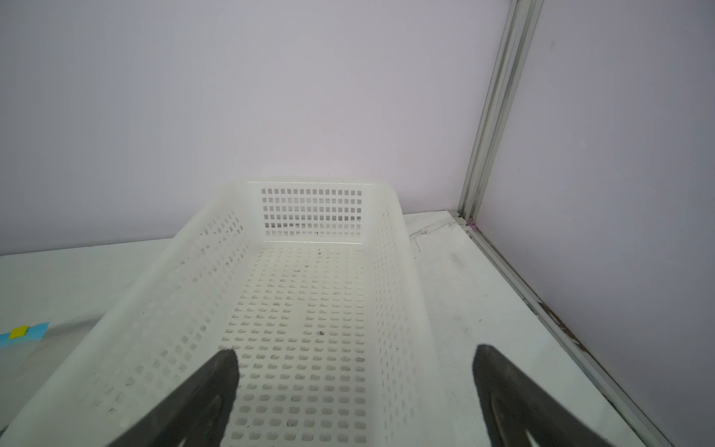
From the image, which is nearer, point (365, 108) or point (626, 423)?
point (626, 423)

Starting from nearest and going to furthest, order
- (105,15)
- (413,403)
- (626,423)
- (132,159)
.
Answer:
(413,403), (626,423), (105,15), (132,159)

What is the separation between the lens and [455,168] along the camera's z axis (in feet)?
1.716

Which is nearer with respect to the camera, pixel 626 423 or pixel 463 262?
pixel 626 423

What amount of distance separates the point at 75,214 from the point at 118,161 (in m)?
0.135

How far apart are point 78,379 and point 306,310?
0.668ft

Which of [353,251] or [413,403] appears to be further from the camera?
[353,251]

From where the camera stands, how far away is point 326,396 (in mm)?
252

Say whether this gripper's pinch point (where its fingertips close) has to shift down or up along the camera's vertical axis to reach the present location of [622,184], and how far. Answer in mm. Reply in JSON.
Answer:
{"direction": "up", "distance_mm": 83}

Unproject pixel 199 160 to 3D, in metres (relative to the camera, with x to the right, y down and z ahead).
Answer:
(-0.259, -0.087, 0.422)

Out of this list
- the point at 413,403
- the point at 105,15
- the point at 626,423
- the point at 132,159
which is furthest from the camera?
the point at 132,159

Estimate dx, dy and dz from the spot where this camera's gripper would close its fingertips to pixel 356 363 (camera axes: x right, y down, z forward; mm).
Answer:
(5, 103, 184)

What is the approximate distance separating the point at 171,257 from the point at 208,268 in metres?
0.054

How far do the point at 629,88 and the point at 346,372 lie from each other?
1.376 feet

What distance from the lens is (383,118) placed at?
1.450ft

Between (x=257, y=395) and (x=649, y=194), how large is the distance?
0.447m

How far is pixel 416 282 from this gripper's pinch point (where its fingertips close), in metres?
0.156

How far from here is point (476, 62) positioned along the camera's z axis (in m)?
0.423

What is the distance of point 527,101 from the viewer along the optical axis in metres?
0.399

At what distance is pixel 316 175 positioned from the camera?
47.4 cm

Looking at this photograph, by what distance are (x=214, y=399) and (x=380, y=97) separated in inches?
16.89

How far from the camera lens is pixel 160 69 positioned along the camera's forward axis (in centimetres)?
34.9

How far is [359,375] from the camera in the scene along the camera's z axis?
0.269 meters

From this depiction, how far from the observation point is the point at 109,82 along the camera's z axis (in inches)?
13.66

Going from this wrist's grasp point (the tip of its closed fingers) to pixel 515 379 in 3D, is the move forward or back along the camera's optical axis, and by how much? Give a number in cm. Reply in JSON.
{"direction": "back", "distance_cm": 2.1}

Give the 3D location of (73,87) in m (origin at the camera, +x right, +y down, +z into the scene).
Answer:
(-0.385, -0.165, 0.343)

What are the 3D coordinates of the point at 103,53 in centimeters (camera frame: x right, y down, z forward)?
(-33.1, -20.1, 33.0)
